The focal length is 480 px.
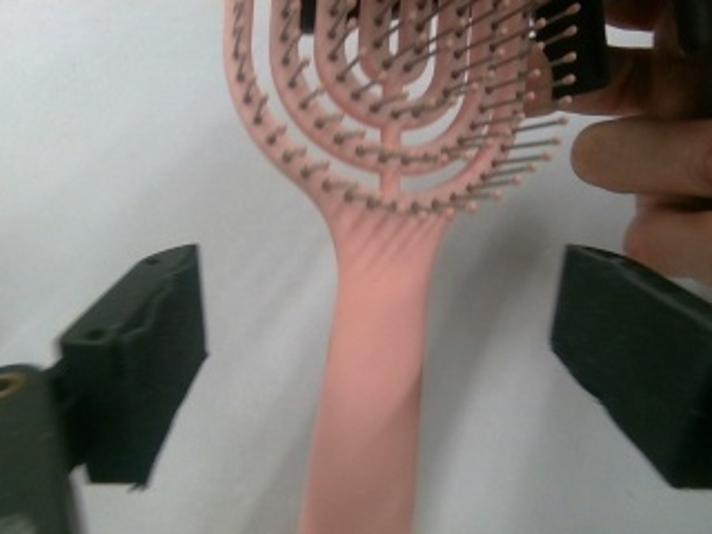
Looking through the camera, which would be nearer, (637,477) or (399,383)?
(399,383)

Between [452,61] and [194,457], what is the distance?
138 millimetres

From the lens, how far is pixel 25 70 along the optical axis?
0.855 ft

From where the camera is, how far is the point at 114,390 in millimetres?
65

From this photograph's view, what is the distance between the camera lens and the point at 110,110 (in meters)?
0.245

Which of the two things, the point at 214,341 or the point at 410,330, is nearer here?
the point at 410,330

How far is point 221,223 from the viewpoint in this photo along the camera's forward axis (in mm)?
208

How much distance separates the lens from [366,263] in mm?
113

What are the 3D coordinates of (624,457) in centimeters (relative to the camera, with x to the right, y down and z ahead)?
(8.9, 6.3, 16.4)

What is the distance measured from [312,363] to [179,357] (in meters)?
0.095

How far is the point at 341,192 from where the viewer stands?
0.109 m

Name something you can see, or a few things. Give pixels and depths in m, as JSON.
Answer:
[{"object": "brush handle", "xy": [374, 368], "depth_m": 0.115}]

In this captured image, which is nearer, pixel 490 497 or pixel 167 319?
pixel 167 319

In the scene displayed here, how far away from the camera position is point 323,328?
183 millimetres

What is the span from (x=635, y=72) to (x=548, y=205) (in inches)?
3.47

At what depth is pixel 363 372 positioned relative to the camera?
0.375ft

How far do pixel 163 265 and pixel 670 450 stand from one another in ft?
0.288

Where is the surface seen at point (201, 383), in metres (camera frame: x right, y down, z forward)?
(-0.055, 0.041, 0.167)
